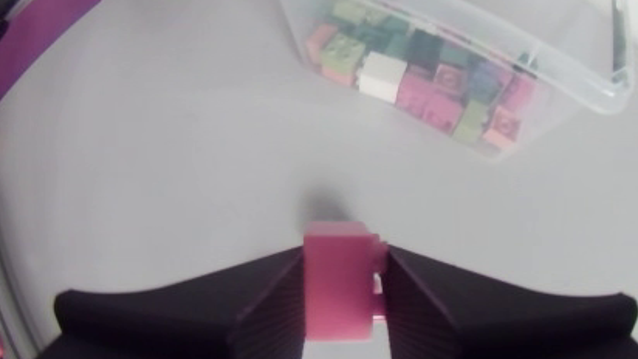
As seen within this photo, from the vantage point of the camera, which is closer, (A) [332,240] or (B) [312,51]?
(A) [332,240]

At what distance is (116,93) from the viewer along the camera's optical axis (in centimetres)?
37.8

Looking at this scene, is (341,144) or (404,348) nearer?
(404,348)

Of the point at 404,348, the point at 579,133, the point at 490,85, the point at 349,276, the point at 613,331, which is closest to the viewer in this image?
the point at 613,331

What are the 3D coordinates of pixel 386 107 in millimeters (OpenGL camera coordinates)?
(67, 72, -344)

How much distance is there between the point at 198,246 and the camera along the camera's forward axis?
1.013ft

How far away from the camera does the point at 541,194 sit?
0.987 ft

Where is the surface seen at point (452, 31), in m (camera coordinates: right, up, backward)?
(0.074, 0.082, -0.174)

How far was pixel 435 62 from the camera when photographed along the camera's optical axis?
0.768ft

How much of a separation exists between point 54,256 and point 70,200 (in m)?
0.068

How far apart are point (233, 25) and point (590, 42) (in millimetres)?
390

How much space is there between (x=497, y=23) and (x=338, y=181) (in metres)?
0.200

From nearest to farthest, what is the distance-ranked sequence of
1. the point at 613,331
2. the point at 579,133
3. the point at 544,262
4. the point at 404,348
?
1. the point at 613,331
2. the point at 404,348
3. the point at 544,262
4. the point at 579,133

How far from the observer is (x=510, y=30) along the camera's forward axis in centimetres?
15.4

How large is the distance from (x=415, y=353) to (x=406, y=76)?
25.4 centimetres

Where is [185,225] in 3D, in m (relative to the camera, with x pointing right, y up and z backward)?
(-0.127, -0.044, -0.317)

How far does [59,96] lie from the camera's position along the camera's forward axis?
390 millimetres

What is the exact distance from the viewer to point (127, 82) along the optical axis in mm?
382

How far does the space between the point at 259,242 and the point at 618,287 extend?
1.222 ft

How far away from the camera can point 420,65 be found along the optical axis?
0.252 m

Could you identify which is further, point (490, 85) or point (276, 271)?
point (490, 85)

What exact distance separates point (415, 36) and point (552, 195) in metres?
0.220

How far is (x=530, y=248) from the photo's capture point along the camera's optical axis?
0.285m
